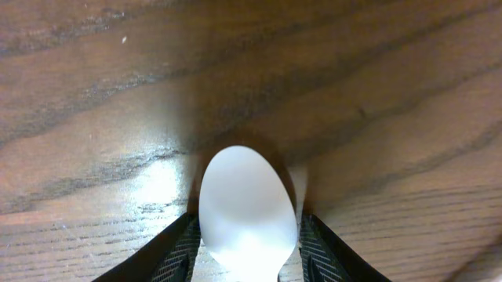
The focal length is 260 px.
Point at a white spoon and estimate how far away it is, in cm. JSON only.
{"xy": [246, 214], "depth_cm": 8.6}
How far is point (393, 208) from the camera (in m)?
0.094
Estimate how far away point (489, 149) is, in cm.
8.5
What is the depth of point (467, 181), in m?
0.089
